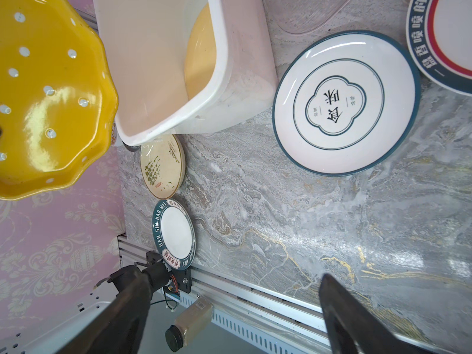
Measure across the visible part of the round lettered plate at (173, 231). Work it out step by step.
Real size ≈ 17.8 cm
Opposite edges: (168, 199), (179, 269)
Apparent size = √((179 − 168)² + (269 − 199)²) = 71 px
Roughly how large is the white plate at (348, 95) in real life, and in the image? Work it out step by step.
Real size ≈ 17.8 cm
Opposite edges: (298, 55), (393, 150)
Apparent size = √((393 − 298)² + (150 − 55)²) = 134 px
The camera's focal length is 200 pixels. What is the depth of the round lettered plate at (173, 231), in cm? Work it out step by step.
Distance from the camera = focal length × real size / apparent size = 200 × 17.8 / 71 = 50.1 cm
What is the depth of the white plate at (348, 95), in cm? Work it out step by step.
Distance from the camera = focal length × real size / apparent size = 200 × 17.8 / 134 = 26.6 cm
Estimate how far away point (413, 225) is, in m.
0.252
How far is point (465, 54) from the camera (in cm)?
21.3
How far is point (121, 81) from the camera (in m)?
0.327
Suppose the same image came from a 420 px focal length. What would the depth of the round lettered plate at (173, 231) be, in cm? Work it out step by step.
Distance from the camera = focal length × real size / apparent size = 420 × 17.8 / 71 = 105.3 cm
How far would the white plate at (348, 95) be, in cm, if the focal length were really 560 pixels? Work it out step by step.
Distance from the camera = focal length × real size / apparent size = 560 × 17.8 / 134 = 74.4 cm
